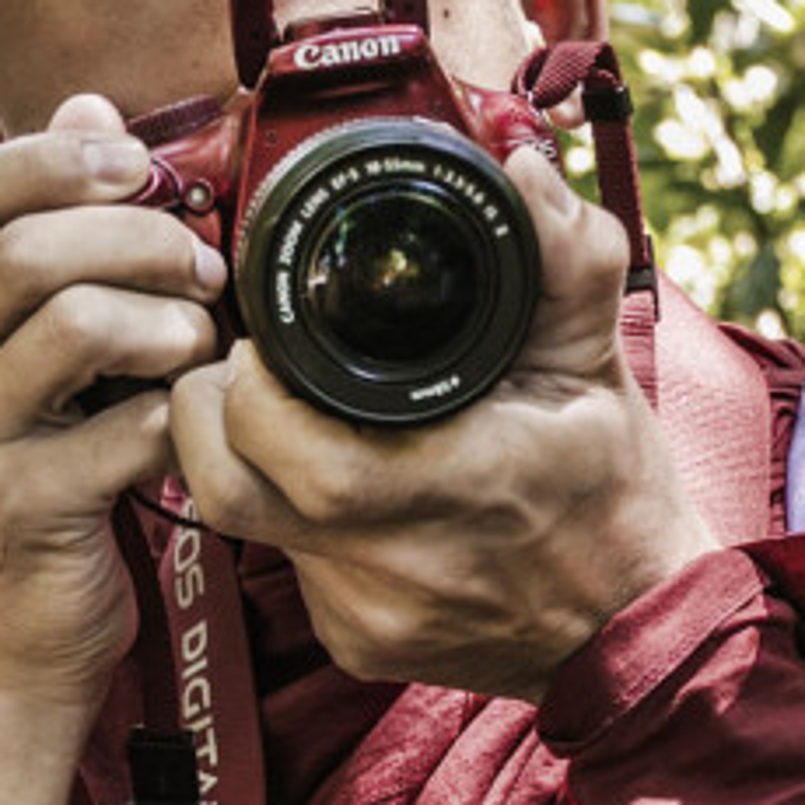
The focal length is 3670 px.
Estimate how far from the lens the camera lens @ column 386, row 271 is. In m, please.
0.810 metres.
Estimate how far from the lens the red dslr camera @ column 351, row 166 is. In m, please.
0.816 metres.
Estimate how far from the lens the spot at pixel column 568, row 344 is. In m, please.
0.819 metres.
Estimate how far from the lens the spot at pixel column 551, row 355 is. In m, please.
0.819 metres.
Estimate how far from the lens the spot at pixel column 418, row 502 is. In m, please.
0.812 metres.
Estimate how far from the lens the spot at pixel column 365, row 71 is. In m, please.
0.842 metres.
